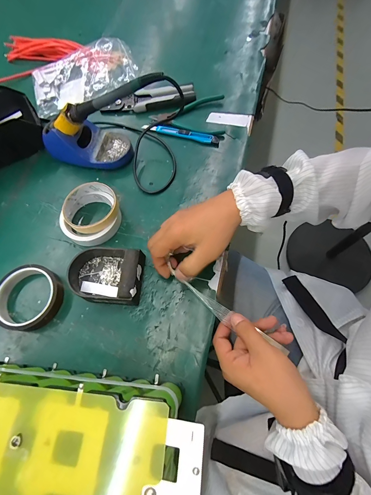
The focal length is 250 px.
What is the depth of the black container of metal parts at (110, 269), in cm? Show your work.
Opposite edges: (67, 276), (142, 276)
Actual span ≈ 10.8 cm
Span in pixels = 142 - 67 = 75 px
Depth = focal length · actual span / span in pixels = 250 · 10.8 / 75 = 36.0 cm
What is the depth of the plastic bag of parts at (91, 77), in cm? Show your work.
Opposite edges: (35, 98), (131, 52)
Actual span ≈ 23.2 cm
Span in pixels = √((131 - 35)² + (98 - 52)²) = 106 px
Depth = focal length · actual span / span in pixels = 250 · 23.2 / 106 = 54.7 cm
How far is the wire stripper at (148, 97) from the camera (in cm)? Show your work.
Opposite edges: (101, 109), (195, 95)
Actual span ≈ 19.8 cm
Span in pixels = √((195 - 101)² + (109 - 95)²) = 95 px
Depth = focal length · actual span / span in pixels = 250 · 19.8 / 95 = 52.1 cm
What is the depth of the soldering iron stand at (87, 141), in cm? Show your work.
Opposite edges: (46, 124), (124, 166)
Actual span ≈ 15.7 cm
Span in pixels = √((124 - 46)² + (166 - 124)²) = 89 px
Depth = focal length · actual span / span in pixels = 250 · 15.7 / 89 = 44.1 cm
